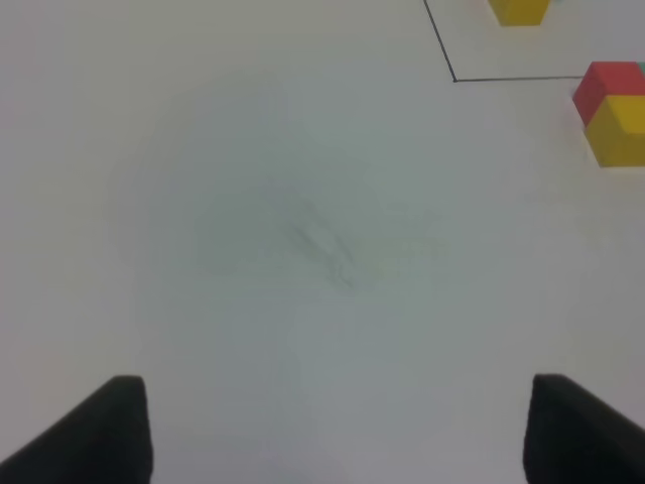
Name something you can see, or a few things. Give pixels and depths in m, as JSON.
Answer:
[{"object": "red cube", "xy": [610, 83], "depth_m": 0.435}]

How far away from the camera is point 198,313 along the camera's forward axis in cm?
33.3

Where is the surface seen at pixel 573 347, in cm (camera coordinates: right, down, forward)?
(13.8, 5.7, 34.6)

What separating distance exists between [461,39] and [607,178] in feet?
0.537

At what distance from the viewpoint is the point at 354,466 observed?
0.295 metres

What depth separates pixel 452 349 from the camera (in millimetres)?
337

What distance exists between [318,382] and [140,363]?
0.301 ft

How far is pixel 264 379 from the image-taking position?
12.42 inches

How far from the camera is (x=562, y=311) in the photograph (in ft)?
1.180

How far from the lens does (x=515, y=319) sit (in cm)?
35.3

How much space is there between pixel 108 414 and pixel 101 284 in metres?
0.252

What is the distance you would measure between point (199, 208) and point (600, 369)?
0.249m

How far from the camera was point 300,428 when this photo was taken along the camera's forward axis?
30.3 centimetres

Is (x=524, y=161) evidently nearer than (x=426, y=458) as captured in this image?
No

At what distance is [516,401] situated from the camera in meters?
0.324

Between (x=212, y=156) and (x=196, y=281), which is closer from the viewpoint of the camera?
(x=196, y=281)

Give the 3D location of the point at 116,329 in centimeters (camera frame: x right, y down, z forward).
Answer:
(-11.1, 4.4, 32.3)
